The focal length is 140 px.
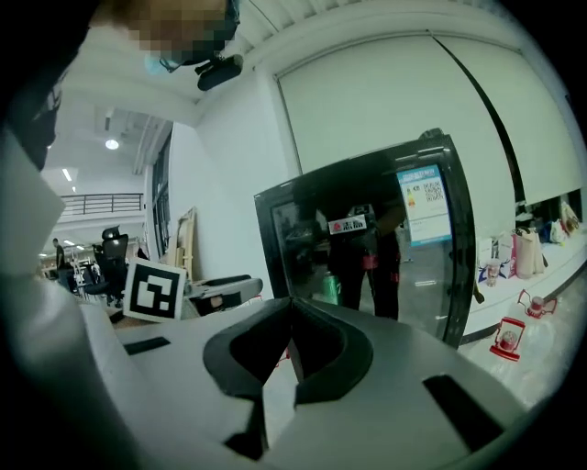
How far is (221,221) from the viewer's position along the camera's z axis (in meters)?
1.249

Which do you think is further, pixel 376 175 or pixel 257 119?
pixel 257 119

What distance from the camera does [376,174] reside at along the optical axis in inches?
7.51

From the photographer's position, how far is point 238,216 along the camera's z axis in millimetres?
1132

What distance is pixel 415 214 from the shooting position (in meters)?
0.166

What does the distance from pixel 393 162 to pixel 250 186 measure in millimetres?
1039

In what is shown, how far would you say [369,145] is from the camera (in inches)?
30.50

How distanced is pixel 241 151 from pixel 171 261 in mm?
1778

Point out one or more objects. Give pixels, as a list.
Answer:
- fridge (368, 257)

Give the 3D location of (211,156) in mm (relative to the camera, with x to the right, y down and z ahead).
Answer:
(-913, -847, 1296)

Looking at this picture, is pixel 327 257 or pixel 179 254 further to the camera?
pixel 179 254

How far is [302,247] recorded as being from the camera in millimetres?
272

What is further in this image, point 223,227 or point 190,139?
point 190,139

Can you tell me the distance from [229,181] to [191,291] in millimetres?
1244

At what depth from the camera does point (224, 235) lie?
1247mm

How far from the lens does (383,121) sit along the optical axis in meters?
0.698

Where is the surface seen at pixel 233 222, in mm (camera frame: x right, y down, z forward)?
(-532, -87, 1169)

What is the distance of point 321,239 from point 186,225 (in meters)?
1.920
